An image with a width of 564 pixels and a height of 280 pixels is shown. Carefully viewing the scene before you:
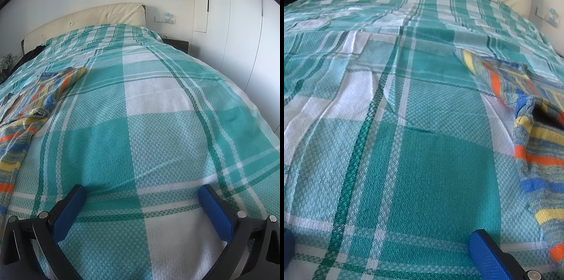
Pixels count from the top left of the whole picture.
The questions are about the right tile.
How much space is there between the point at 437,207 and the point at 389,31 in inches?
12.07

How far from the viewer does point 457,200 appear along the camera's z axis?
104 mm

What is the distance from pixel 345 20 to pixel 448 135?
0.412 meters

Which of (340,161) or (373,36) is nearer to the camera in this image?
(340,161)

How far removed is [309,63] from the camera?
186 millimetres

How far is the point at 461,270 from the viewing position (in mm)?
77

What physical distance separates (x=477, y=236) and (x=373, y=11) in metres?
0.719

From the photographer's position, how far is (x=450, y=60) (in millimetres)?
250

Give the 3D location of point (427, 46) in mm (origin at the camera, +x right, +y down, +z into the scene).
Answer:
(10, -130, 271)

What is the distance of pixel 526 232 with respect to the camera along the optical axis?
99mm

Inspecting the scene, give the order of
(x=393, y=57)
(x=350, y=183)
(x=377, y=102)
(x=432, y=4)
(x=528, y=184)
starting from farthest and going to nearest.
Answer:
(x=432, y=4) → (x=393, y=57) → (x=377, y=102) → (x=528, y=184) → (x=350, y=183)

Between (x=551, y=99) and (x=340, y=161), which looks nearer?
(x=340, y=161)

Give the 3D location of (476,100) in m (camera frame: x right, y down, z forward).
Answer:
(0.049, -0.037, 0.185)

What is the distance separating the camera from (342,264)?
0.067 m

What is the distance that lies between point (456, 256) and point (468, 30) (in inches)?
23.07

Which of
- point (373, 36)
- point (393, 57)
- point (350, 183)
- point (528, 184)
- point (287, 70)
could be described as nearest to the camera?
point (350, 183)

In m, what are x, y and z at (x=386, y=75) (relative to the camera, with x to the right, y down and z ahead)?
(-0.033, -0.062, 0.186)

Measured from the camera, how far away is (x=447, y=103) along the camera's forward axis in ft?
0.553

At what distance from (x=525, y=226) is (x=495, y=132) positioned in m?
0.079

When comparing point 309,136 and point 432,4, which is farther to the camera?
point 432,4

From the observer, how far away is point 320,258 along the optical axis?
0.218 ft

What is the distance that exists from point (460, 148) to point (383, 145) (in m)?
0.050

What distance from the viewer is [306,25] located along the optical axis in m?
0.337
